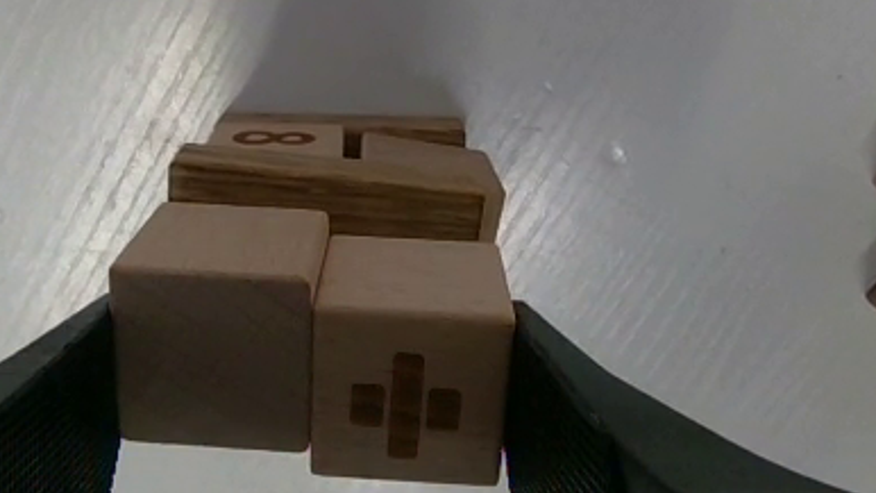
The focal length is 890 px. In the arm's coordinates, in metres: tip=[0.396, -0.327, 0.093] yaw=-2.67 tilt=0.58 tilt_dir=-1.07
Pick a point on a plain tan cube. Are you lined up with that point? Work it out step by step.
Plain tan cube: pixel (212, 287)
Spot straight below the gripper: (313, 313)
Error right in the picture ≈ -0.013 m
Error up in the picture ≈ 0.011 m
Picture right, in the arm's axes = (cos(yaw), sin(yaw)) = (cos(-2.67), sin(-2.67)) = (-0.891, -0.454)
Picture up, in the arm's axes = (-sin(yaw), cos(yaw)) = (0.454, -0.891)
Move = error right × picture right + error up × picture up = -0.013 × (-0.891, -0.454) + 0.011 × (0.454, -0.891) = (0.017, -0.004) m
Target = tip + move = (0.396, -0.327) + (0.017, -0.004) = (0.413, -0.331) m
Length of the move = √(0.017² + (-0.004)²) = 0.017 m
Lined up (within 0.02 m)? 0.017 < 0.02, so yes
